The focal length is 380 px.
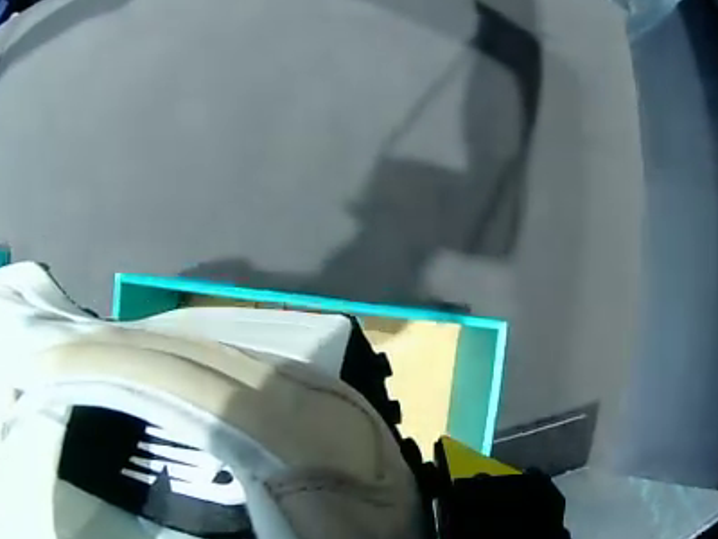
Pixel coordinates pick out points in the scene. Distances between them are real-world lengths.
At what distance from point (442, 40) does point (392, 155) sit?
0.665ft

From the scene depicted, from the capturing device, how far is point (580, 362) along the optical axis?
441 mm

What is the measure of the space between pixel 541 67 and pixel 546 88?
4.0 cm

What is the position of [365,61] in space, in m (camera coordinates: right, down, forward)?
(-0.002, -0.286, 0.470)

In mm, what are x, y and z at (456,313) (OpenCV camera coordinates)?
(118, 53, 448)

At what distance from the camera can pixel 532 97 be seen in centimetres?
46.4

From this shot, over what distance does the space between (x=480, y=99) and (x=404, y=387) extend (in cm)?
39.2

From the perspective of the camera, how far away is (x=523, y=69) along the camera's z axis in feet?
1.533

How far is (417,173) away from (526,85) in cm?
22.1

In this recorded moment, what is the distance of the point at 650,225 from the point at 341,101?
488mm

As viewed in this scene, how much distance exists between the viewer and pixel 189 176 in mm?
466

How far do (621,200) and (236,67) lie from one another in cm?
59.3

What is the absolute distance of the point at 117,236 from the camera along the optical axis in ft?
1.521

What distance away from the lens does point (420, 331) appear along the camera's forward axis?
1.461 ft

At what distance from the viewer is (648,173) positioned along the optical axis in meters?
0.459

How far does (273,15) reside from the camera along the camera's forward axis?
0.478m

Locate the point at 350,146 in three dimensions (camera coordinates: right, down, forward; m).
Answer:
(-0.014, -0.155, 0.463)

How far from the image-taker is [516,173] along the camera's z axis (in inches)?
18.05
